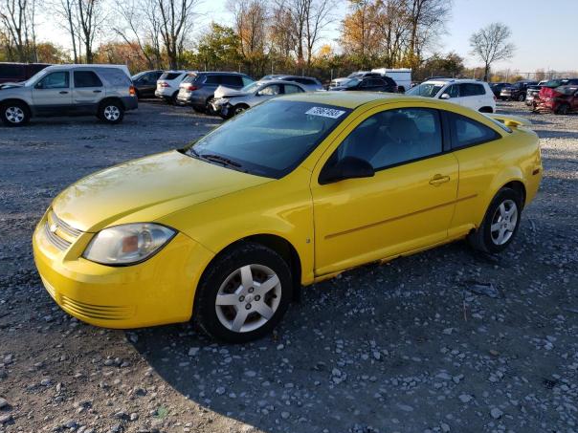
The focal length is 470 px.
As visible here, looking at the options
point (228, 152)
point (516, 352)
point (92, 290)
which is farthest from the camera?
point (228, 152)

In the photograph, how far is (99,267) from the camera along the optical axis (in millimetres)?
2684

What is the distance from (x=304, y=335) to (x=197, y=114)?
18.2m

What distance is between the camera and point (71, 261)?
109 inches

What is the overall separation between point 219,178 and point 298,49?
150ft

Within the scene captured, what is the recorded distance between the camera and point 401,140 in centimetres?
382

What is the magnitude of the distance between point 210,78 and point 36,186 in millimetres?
13608

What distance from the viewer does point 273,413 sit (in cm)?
256

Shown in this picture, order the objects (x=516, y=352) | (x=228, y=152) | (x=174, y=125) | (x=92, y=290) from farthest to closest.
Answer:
1. (x=174, y=125)
2. (x=228, y=152)
3. (x=516, y=352)
4. (x=92, y=290)

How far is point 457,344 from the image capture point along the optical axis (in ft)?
10.6

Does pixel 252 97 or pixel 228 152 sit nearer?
pixel 228 152

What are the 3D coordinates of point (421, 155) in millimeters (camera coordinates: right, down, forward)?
(1095, -506, 3871)

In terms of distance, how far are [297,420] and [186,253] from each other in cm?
111

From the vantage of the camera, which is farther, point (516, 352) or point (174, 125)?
point (174, 125)

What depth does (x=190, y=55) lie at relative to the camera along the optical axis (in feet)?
154

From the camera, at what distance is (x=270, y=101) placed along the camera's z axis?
4.36 metres

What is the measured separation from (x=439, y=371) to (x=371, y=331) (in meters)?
0.57

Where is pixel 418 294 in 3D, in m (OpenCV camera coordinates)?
(1.08, 0.65, 3.90)

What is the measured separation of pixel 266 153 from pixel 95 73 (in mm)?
13062

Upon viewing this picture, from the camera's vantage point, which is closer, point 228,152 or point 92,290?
point 92,290

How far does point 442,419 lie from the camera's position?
99.8 inches

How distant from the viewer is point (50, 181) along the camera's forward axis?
7351 mm

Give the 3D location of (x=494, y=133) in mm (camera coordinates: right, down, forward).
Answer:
(1972, -800, 4498)
